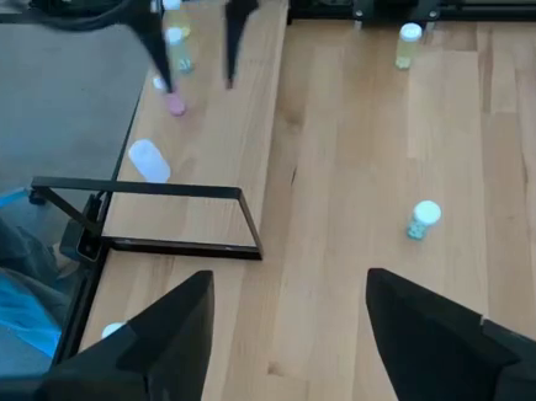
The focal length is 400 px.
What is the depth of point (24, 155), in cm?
173.1
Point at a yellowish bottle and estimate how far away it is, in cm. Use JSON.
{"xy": [410, 35], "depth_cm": 52.8}
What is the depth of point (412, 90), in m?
0.57
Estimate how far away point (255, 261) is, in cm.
50.3
